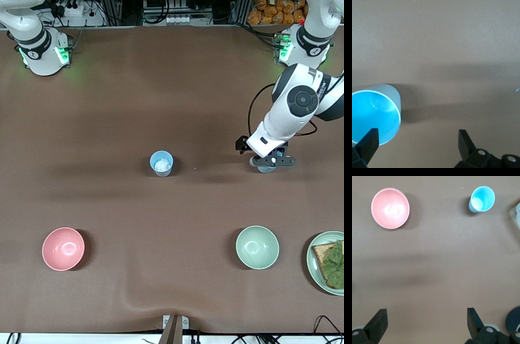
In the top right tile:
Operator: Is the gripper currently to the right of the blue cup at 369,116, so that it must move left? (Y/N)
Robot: Y
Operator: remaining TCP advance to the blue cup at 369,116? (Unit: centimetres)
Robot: 5.0 centimetres.
